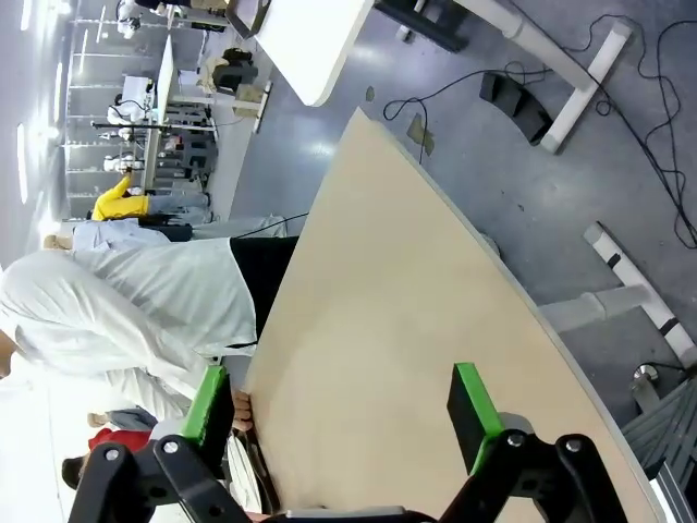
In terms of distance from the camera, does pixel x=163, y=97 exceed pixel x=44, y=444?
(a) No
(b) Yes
a
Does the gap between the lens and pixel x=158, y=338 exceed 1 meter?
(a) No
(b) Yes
a
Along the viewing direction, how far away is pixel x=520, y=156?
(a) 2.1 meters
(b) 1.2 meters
b
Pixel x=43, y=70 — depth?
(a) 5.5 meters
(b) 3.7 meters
b
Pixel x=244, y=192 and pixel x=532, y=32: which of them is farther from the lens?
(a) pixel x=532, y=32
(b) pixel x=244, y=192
b
